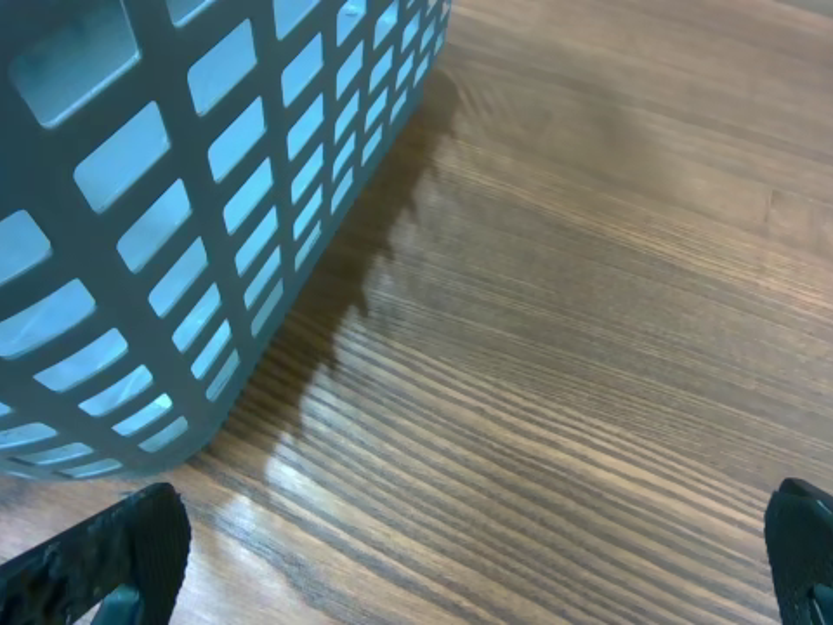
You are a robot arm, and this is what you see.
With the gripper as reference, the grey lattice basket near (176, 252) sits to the left.
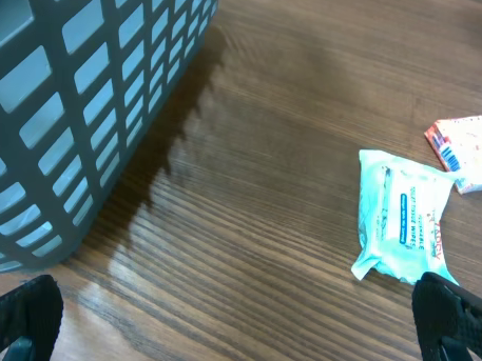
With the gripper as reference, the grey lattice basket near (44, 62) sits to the left.
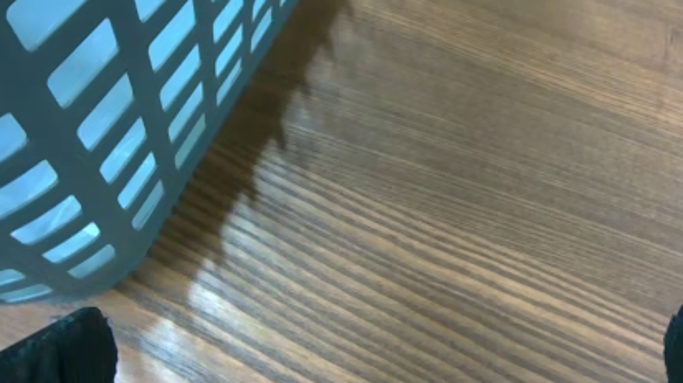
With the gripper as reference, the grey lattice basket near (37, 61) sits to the left.
